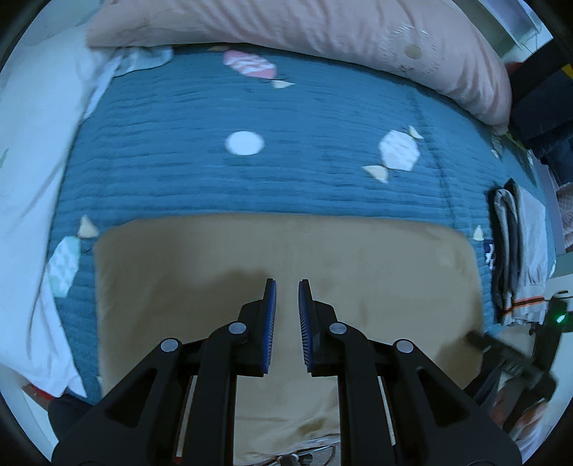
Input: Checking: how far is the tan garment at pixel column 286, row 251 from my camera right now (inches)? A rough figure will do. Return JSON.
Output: {"answer_in": 8}
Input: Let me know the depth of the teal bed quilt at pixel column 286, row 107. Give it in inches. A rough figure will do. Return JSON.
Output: {"answer_in": 11}
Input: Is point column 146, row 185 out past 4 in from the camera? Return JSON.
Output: {"answer": true}
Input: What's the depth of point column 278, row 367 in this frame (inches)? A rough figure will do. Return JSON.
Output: {"answer_in": 7}
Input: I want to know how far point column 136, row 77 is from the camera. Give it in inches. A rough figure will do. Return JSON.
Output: {"answer_in": 9}
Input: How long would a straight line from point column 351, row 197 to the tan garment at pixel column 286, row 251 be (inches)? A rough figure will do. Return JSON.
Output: {"answer_in": 4}
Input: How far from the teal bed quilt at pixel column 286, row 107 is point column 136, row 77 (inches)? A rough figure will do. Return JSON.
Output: {"answer_in": 11}
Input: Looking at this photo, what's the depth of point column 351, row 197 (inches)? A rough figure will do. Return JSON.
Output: {"answer_in": 10}
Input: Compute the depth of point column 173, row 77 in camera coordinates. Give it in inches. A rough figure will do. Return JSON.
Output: {"answer_in": 10}
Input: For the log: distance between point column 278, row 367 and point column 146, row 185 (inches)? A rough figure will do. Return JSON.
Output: {"answer_in": 9}
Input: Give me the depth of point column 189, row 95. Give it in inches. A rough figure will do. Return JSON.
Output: {"answer_in": 10}
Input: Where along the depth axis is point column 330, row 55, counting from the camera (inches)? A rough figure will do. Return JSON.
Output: {"answer_in": 11}
